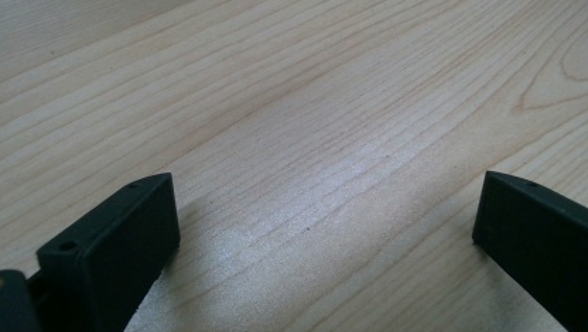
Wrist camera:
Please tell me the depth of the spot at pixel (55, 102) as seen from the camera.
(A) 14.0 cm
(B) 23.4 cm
A
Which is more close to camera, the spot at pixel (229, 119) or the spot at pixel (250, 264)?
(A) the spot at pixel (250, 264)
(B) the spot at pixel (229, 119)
A
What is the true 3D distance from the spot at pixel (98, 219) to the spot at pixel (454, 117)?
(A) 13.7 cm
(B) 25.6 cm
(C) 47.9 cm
A
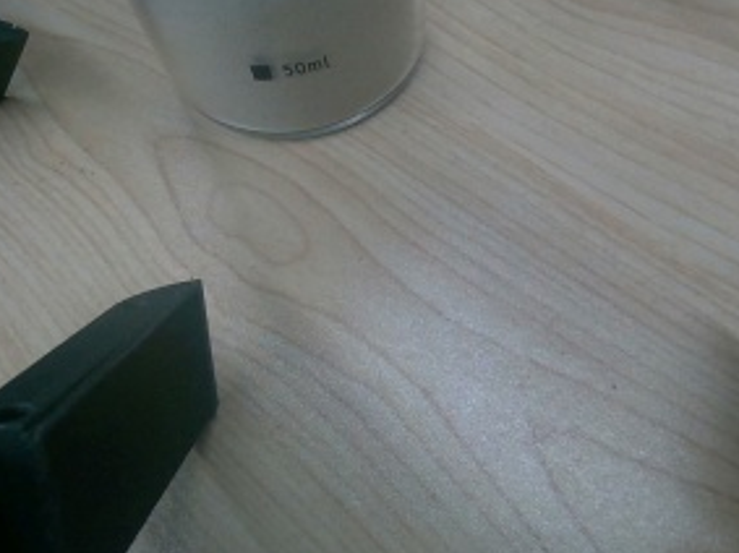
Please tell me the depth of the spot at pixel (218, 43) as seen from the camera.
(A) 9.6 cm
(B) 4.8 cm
A
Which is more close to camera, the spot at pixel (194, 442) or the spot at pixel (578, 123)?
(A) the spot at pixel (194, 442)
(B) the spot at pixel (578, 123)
A
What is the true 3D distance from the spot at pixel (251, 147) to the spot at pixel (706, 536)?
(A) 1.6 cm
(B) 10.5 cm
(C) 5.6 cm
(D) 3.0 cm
B
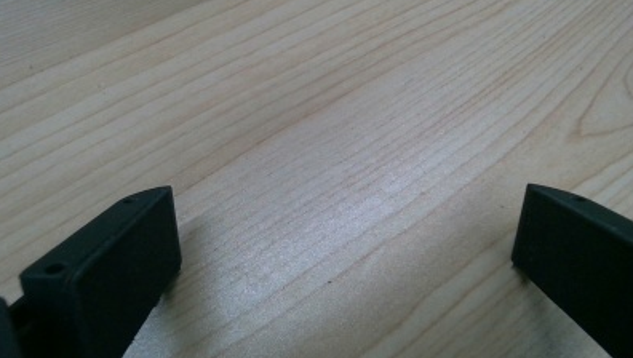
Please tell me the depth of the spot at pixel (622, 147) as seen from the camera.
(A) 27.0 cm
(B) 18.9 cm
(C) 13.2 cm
C
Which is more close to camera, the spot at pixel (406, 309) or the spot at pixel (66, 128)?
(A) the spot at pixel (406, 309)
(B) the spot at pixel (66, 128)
A
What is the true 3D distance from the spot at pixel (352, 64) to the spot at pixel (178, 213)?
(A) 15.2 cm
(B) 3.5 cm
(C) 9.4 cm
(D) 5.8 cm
C
